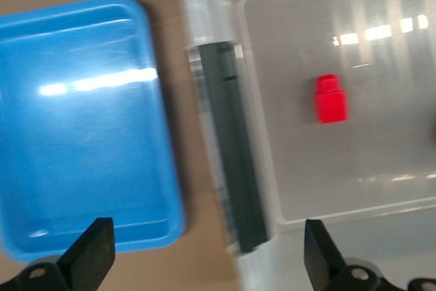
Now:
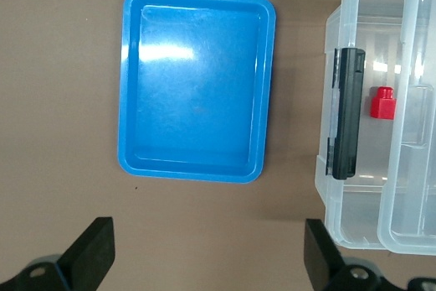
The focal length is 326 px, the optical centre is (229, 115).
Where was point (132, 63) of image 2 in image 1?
out of view
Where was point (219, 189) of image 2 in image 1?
[144, 255]
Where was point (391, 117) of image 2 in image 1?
[342, 118]
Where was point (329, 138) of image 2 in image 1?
[220, 187]
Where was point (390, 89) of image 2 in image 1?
[333, 77]
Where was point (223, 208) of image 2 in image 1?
[154, 277]
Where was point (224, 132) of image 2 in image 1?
[129, 181]
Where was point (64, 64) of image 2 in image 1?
out of view
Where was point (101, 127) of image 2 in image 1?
out of view
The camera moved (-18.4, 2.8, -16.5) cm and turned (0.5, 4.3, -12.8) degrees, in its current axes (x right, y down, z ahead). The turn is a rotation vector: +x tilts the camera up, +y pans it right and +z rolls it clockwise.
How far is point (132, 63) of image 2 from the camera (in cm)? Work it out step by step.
Same point in image 1: out of view, so can't triangulate
Depth by eye ≈ 57.7 cm
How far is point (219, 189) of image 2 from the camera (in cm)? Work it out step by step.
Same point in image 1: (144, 255)
Lens distortion: small
Corrected for the turn = (144, 255) rotated by (-0.5, -4.3, 12.8) degrees = (87, 236)
Parallax in x = 87 - 219 = -132 px
Pixels from centre = 87 - 229 = -142 px
Depth = (focal length * move right - pixels from centre * move ahead) / parallax = (326 * (-18.4) - (-142) * (-16.5)) / (-132) = (-5998.4 - 2343) / (-132) = -8341.4 / (-132) = 63.2 cm
